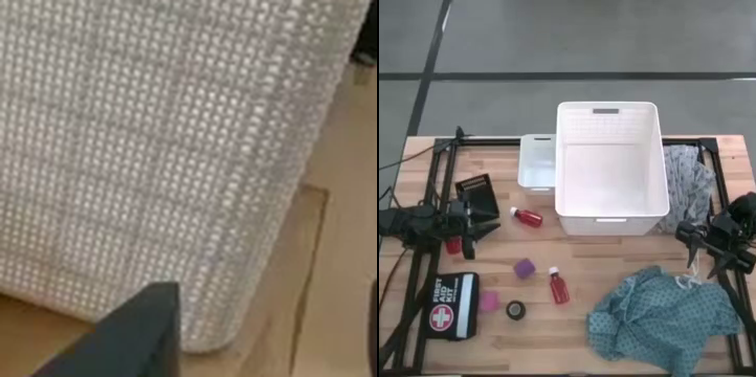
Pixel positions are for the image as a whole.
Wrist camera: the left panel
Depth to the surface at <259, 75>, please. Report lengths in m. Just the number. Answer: 0.271
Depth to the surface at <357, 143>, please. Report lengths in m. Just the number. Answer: 0.558
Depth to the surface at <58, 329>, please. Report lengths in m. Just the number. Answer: 0.346
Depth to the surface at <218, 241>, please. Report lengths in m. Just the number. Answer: 0.308
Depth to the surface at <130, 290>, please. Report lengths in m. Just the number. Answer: 0.330
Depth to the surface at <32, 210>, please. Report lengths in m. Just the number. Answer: 0.322
